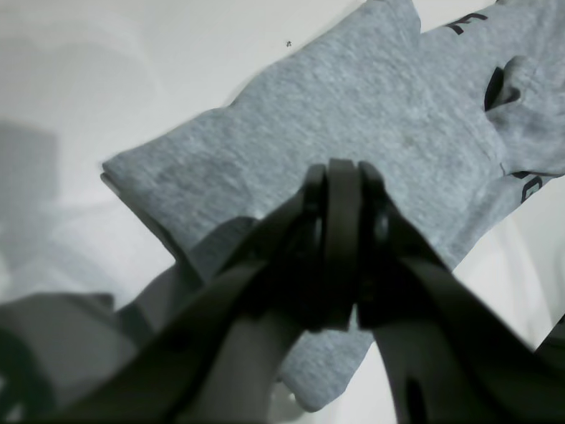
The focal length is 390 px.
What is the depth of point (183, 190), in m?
0.21
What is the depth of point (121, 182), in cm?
19.8
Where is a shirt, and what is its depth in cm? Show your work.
Position in the image: (370, 104)
Edges: (325, 33), (465, 254)
Size in the image = √((465 − 325)² + (254 − 33)²) = 262 px
True size ≈ 19.1 cm
Distance = focal length × true size / size in the image = 390 × 19.1 / 262 = 28.4 cm
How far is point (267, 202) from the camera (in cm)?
22.6
